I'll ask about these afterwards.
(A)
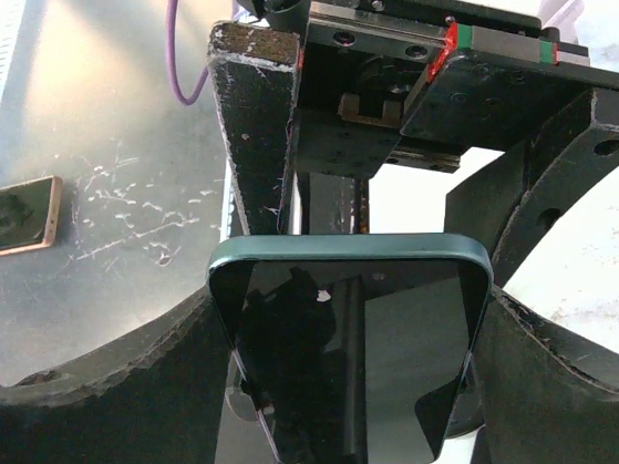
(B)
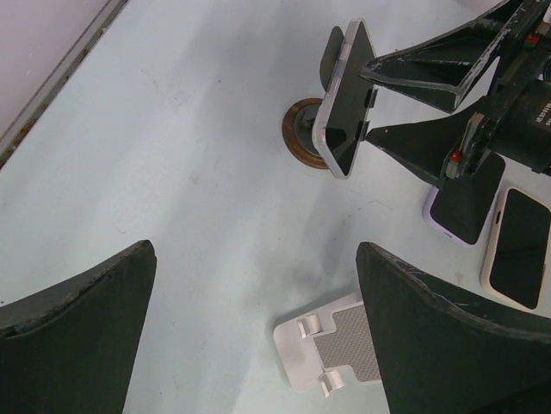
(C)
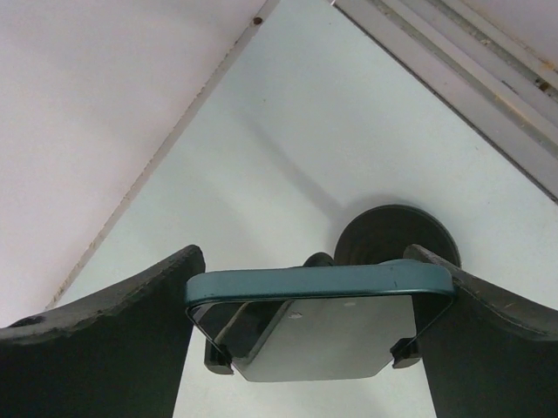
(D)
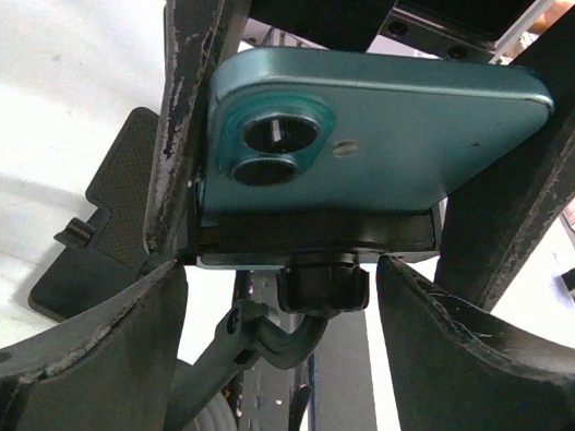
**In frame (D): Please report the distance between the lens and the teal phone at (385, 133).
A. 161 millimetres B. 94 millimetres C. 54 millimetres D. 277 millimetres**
B. 94 millimetres

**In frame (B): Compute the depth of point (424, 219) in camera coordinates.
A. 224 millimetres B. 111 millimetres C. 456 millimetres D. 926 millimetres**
C. 456 millimetres

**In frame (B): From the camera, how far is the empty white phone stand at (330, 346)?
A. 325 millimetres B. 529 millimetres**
A. 325 millimetres

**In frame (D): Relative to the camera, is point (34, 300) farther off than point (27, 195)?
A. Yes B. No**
B. No

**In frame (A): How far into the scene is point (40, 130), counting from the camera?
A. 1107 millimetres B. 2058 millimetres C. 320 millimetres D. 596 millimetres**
D. 596 millimetres

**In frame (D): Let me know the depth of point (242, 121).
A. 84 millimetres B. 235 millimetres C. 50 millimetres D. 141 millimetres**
A. 84 millimetres

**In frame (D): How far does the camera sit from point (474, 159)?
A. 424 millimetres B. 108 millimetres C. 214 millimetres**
B. 108 millimetres

